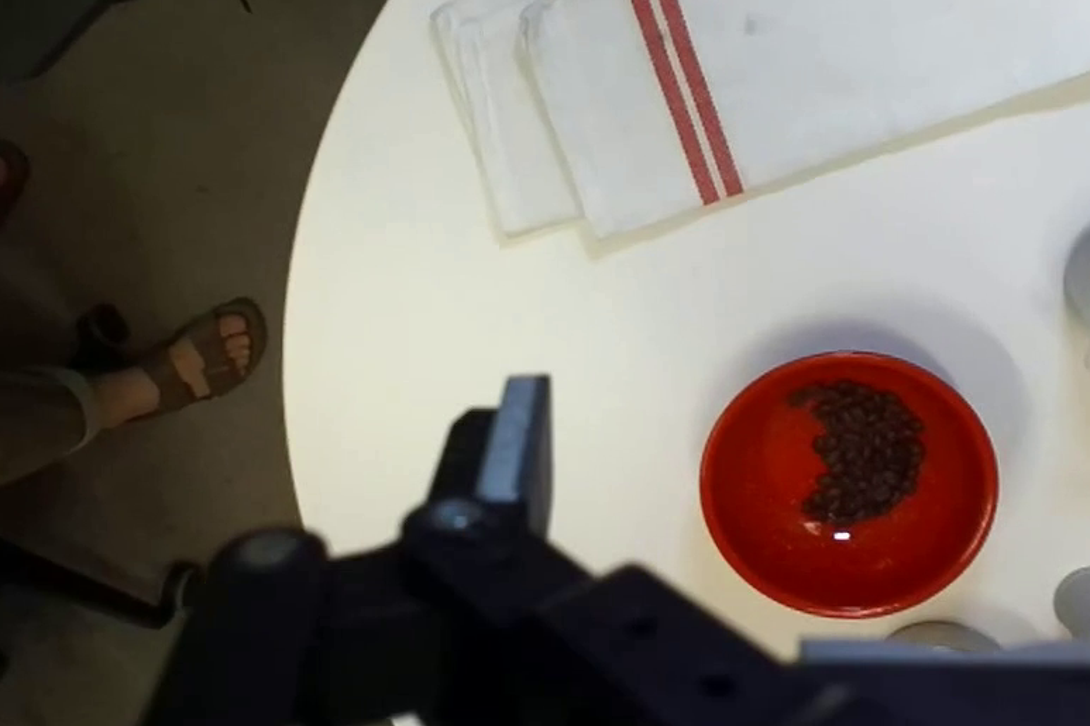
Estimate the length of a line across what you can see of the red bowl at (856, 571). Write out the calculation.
Physical size: about 16.7 cm
Edges: (700, 484), (996, 484)
Size in the image = 996 - 700 = 296 px
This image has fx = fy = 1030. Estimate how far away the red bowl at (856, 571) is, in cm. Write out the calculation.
Distance = focal length * physical size / size in the image = 1030 * 16.7 / 296 = 58.1 cm
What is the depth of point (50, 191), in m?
1.692
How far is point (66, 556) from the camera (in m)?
1.888
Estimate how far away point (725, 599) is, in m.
0.684
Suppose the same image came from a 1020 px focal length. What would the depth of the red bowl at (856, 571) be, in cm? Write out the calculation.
Distance = focal length * physical size / size in the image = 1020 * 16.7 / 296 = 57.5 cm
